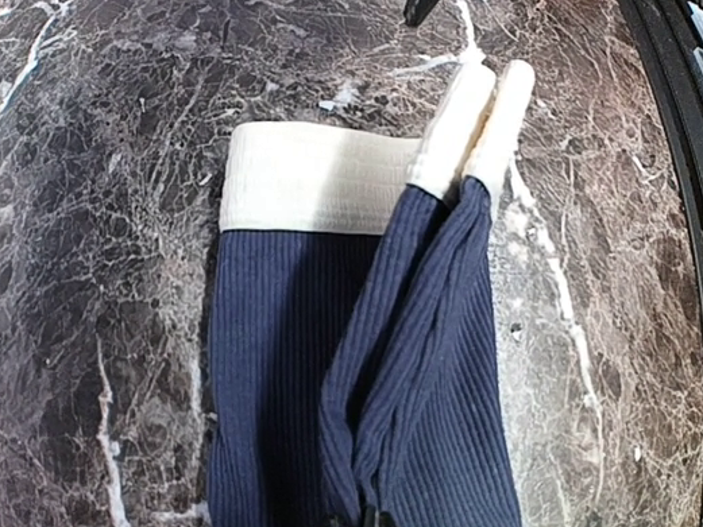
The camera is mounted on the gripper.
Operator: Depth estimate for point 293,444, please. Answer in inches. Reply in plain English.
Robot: From the viewpoint of this photo, point 293,444 is 4.9 in away.
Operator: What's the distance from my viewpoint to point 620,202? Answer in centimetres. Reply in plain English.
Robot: Point 620,202 lies at roughly 18.2 cm from the camera.
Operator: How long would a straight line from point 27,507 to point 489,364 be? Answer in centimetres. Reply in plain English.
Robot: distance from point 27,507 to point 489,364 is roughly 16.0 cm
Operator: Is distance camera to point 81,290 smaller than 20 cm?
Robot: Yes
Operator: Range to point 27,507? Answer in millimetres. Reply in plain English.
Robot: Relative to the camera, point 27,507 sits at a depth of 116 mm.
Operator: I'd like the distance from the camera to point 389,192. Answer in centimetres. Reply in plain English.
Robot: Measured from the camera, point 389,192 is 15.3 cm away.
